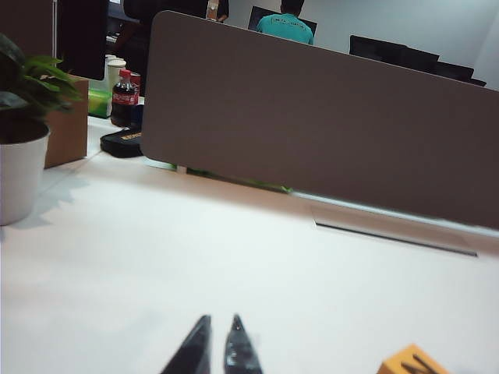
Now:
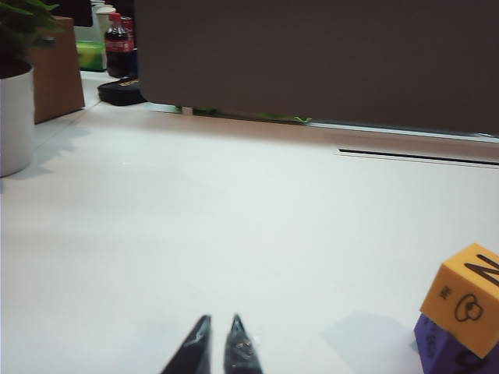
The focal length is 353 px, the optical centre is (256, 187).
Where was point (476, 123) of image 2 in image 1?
[441, 210]
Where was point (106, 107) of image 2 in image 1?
[106, 158]
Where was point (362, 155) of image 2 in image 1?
[336, 230]
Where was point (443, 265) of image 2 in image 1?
[383, 363]
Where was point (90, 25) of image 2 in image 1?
[102, 78]
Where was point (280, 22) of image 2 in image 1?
[274, 106]
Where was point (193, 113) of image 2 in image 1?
[187, 172]
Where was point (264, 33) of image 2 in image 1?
[259, 113]
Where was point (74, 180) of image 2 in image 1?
[70, 234]
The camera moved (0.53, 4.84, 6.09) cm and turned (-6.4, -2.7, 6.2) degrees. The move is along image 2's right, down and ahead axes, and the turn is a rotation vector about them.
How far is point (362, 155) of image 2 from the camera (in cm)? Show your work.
Match in image 1: (336, 230)
Lens distortion: small
With the camera's turn undone = (336, 230) rotated by (6.4, 2.7, -6.2) degrees = (355, 181)
Parallax in y = 181 − 155 = 26 px
Pixels from centre = 181 − 187 = -6 px
Depth = (focal length × move down − pixels from centre × move ahead) / parallax = (353 × 4.84 − (-6) × 6.09) / 26 = (1708.52 − (-36.54)) / 26 = 1745.06 / 26 = 67.1 cm
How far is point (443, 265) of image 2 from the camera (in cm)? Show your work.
Match in image 1: (383, 363)
Lens distortion: small
With the camera's turn undone = (383, 363) rotated by (6.4, 2.7, -6.2) degrees = (412, 304)
Parallax in y = 304 − 265 = 39 px
Pixels from centre = 304 − 187 = 117 px
Depth = (focal length × move down − pixels from centre × move ahead) / parallax = (353 × 4.84 − 117 × 6.09) / 39 = (1708.52 − 712.53) / 39 = 995.99 / 39 = 25.5 cm
